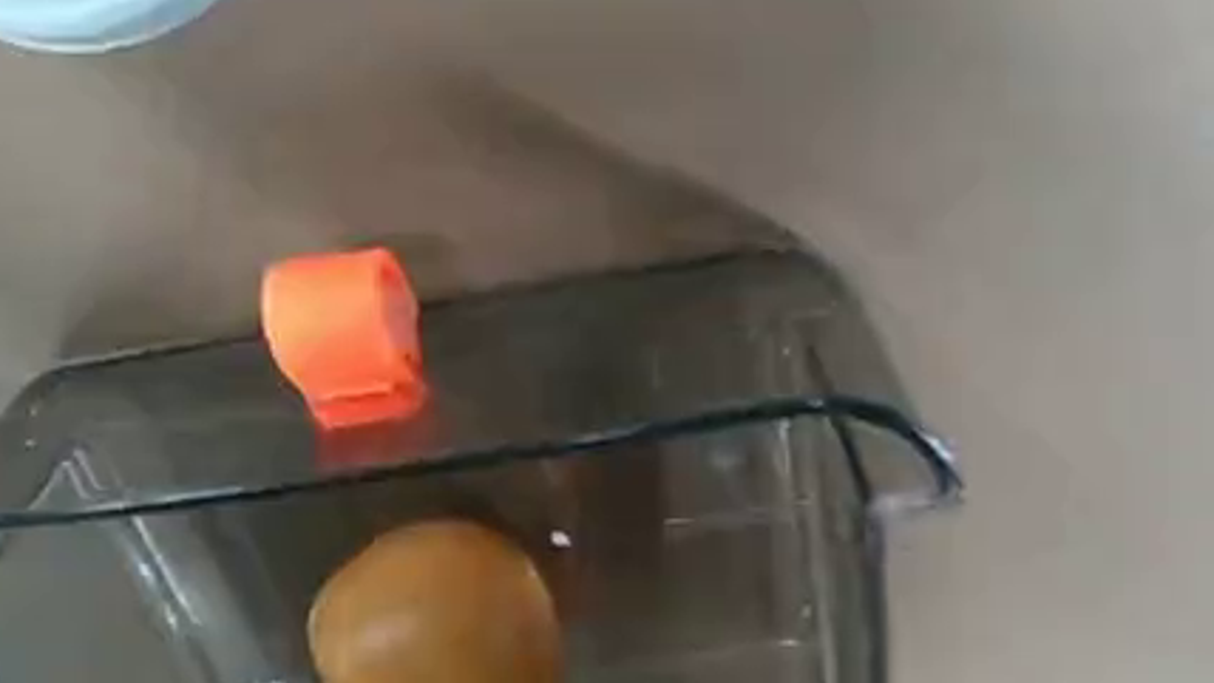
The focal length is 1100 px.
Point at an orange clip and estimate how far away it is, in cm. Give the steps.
Position in the image: (338, 313)
Edge pixels: (333, 252), (352, 424)
Span in the image = √((352 - 333)² + (424 - 252)²) = 173 px
Physical span ≈ 2.1 cm
Distance = focal length · physical span / span in the image = 1100 · 2.1 / 173 = 13.4 cm
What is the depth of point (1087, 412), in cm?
16.2
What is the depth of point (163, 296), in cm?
16.1
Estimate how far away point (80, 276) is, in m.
0.159
